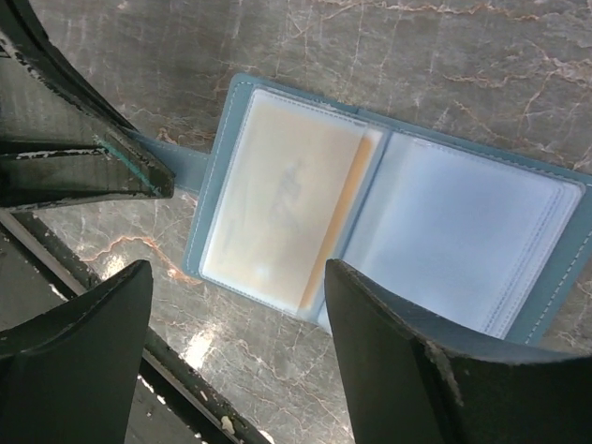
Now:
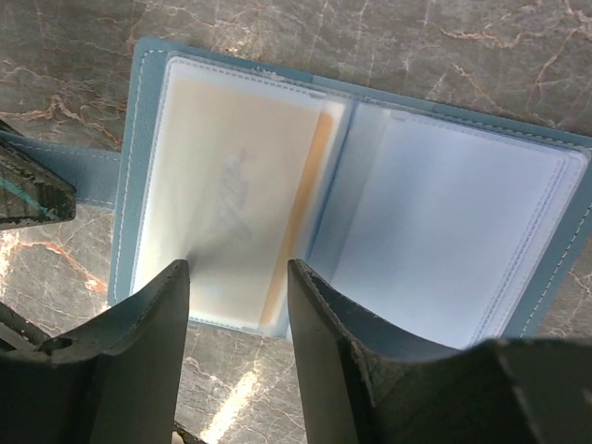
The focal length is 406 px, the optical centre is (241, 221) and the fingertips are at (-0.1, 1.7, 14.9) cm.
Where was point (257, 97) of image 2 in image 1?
[314, 122]
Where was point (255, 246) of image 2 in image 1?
[301, 240]
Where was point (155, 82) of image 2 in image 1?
[242, 106]
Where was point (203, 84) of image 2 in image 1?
[276, 110]
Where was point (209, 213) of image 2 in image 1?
[269, 206]
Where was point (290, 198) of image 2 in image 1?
[333, 202]
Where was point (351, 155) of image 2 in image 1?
[384, 172]
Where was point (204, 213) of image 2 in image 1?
[265, 206]
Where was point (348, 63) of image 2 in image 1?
[372, 101]
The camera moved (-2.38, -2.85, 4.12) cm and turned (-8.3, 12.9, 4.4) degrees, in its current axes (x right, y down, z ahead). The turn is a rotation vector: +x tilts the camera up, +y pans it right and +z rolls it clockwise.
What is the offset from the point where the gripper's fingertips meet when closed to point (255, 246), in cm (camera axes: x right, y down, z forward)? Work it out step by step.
In image 1: (301, 240)
Lens distortion: small
Without the rotation = (301, 240) rotated by (8.3, -12.9, -4.4) degrees = (208, 180)
Disparity in y = 180 − 246 = -66 px
Pixels from centre = 180 − 221 = -41 px
Depth = (focal length × move down − pixels from centre × move ahead) / disparity = (406 × (-2.85) − (-41) × 4.12) / (-66) = (-1157.1 − (-168.92)) / (-66) = -988.18 / (-66) = 15.0 cm
Right of the camera = (x − centre x) × depth / focal length = (255 − 241) × 15.0 / 406 = 0.5 cm
Down from the camera = (y − centre y) × depth / focal length = (246 − 221) × 15.0 / 406 = 0.9 cm
From the fingertips = (right, down, depth) − fingertips = (0.5, 0.9, 15.0) − (-0.1, 1.7, 14.9) = (0.6, -0.8, 0.1) cm
Between the fingers? maybe
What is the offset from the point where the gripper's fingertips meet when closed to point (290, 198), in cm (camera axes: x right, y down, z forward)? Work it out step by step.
In image 1: (333, 202)
Lens distortion: small
Without the rotation = (333, 202) rotated by (8.3, -12.9, -4.4) degrees = (237, 140)
Disparity in y = 140 − 198 = -58 px
Pixels from centre = 140 − 221 = -81 px
Depth = (focal length × move down − pixels from centre × move ahead) / disparity = (406 × (-2.85) − (-81) × 4.12) / (-58) = (-1157.1 − (-333.72)) / (-58) = -823.38 / (-58) = 14.2 cm
Right of the camera = (x − centre x) × depth / focal length = (290 − 241) × 14.2 / 406 = 1.7 cm
Down from the camera = (y − centre y) × depth / focal length = (198 − 221) × 14.2 / 406 = -0.8 cm
From the fingertips = (right, down, depth) − fingertips = (1.7, -0.8, 14.2) − (-0.1, 1.7, 14.9) = (1.8, -2.5, -0.7) cm
Between the fingers? no
